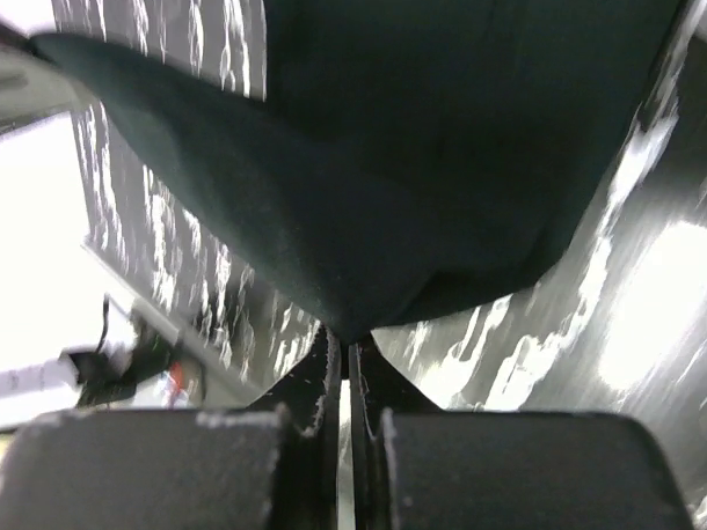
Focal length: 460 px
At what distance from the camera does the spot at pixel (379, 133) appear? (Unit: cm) 30.5 cm
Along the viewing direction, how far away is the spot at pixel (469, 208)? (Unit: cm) 26.8 cm
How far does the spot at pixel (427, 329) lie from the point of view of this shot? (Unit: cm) 33.5 cm
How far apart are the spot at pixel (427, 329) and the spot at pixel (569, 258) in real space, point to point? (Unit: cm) 11.8 cm
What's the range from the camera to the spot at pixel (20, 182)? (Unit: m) 0.706 m
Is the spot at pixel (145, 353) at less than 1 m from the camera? yes
